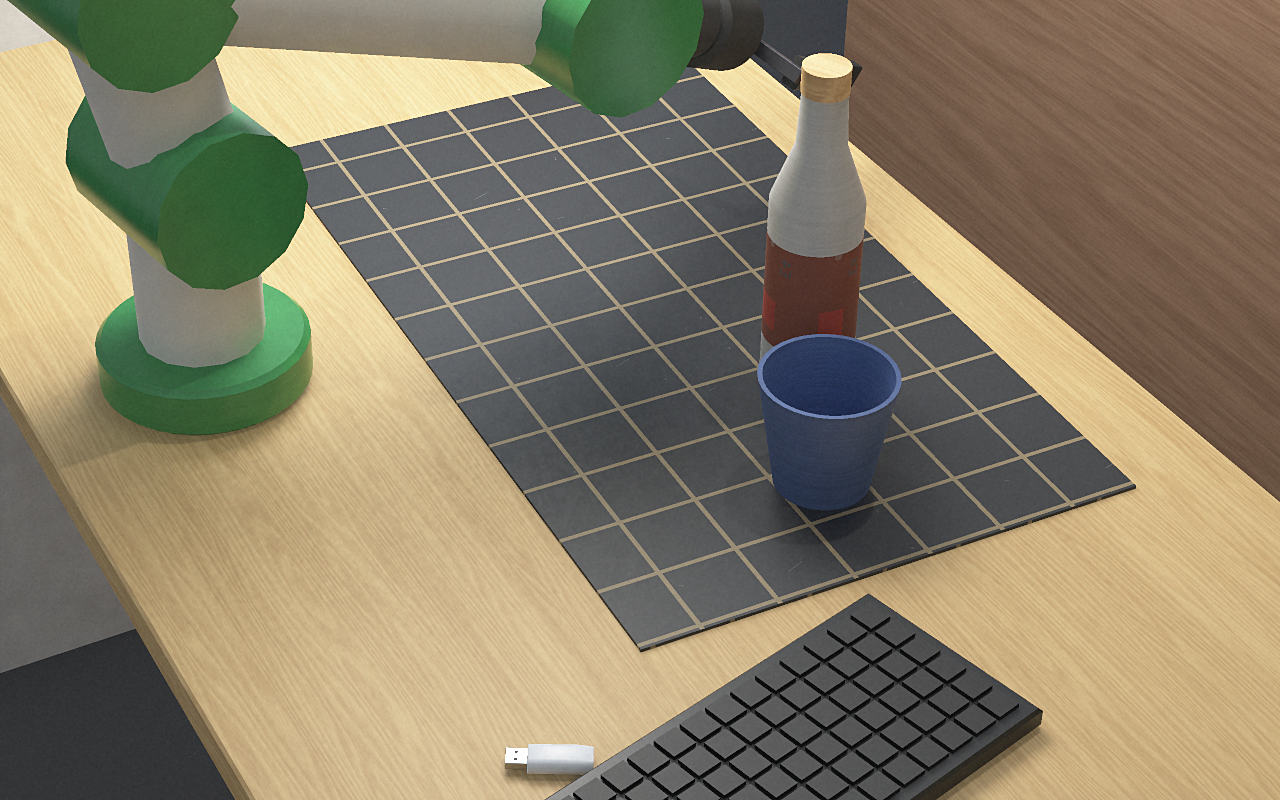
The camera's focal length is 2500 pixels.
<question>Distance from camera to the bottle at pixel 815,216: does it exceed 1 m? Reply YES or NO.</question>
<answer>YES</answer>
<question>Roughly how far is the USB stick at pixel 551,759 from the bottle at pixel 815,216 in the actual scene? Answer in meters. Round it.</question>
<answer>about 0.4 m</answer>
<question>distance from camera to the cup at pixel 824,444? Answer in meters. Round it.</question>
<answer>about 1.5 m</answer>
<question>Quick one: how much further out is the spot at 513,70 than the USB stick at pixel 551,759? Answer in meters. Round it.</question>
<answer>about 0.6 m</answer>
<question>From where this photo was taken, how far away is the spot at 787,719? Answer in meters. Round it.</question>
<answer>about 1.3 m</answer>
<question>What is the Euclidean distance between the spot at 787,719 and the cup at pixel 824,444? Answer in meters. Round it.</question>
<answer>about 0.2 m</answer>
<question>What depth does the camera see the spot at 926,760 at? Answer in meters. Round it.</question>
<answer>about 1.3 m</answer>
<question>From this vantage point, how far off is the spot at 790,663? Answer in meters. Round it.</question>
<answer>about 1.4 m</answer>
